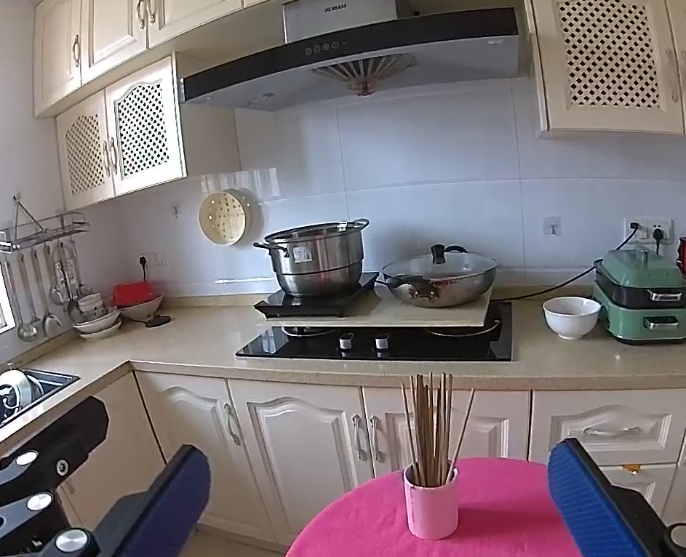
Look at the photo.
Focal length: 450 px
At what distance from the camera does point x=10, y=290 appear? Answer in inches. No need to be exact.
About 56 inches.
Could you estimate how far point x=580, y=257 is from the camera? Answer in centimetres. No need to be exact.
About 133 centimetres.
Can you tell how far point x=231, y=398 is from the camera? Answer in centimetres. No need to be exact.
About 124 centimetres.
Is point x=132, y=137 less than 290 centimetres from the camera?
Yes.
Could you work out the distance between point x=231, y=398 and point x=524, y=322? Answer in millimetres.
About 875 millimetres.
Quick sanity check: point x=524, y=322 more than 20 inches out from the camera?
Yes.
